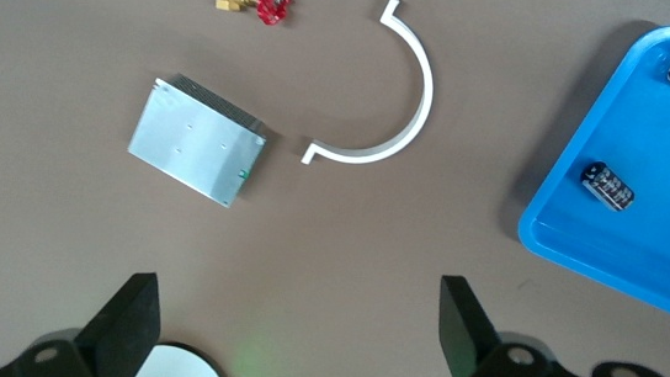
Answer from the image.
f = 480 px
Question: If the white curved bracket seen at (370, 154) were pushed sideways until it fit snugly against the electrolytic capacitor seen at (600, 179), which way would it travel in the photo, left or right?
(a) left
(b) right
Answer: b

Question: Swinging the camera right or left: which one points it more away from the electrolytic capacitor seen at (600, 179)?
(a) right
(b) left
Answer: b

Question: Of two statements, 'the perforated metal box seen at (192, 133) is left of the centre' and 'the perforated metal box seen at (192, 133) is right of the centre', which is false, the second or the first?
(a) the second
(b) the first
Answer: a

